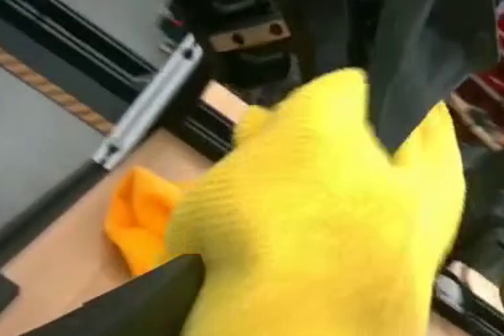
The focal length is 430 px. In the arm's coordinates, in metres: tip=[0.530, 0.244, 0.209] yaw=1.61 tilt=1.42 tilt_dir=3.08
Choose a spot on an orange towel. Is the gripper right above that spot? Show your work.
Orange towel: pixel (145, 195)
Going straight down, the gripper lands at: (359, 270)
Gap right in the picture ≈ -0.066 m
Gap up in the picture ≈ 0.203 m
Picture right, in the arm's axes = (cos(yaw), sin(yaw)) = (cos(1.61), sin(1.61)) = (-0.039, 0.999)
Picture up, in the arm's axes = (-sin(yaw), cos(yaw)) = (-0.999, -0.039)
Move = gap right × picture right + gap up × picture up = -0.066 × (-0.039, 0.999) + 0.203 × (-0.999, -0.039) = (-0.200, -0.074) m
New position = tip + move = (0.530, 0.244) + (-0.200, -0.074) = (0.330, 0.170) m
Distance to move = √((-0.200)² + (-0.074)²) = 0.213 m
Lined up (within 0.02 m)? 0.213 ≥ 0.02, so no
